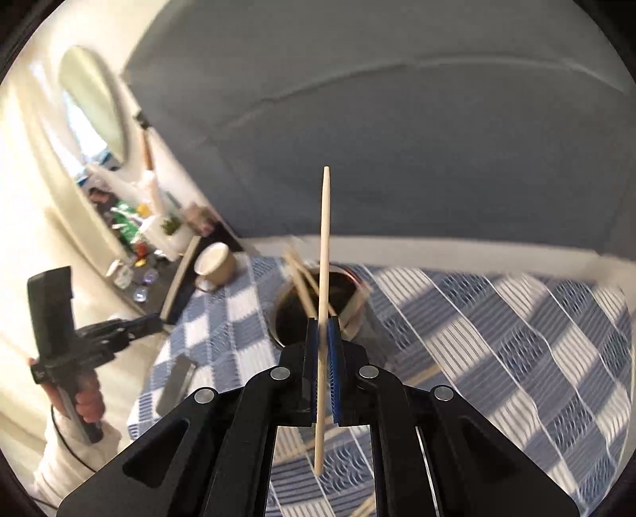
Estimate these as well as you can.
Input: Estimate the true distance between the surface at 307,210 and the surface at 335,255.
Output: Close to 4.3 inches.
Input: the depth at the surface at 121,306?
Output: Its depth is about 33.3 inches.
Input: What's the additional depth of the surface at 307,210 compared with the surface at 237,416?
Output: Roughly 17.0 inches farther from the camera.
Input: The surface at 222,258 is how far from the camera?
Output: It's roughly 21.5 inches from the lens.
